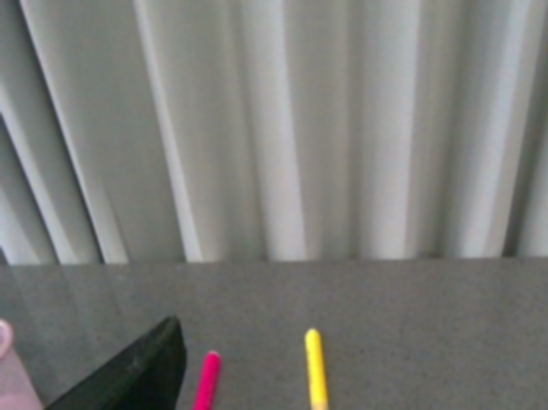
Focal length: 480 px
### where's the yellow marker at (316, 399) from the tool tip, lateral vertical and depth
left 0.026 m; down 0.288 m; forward 0.224 m

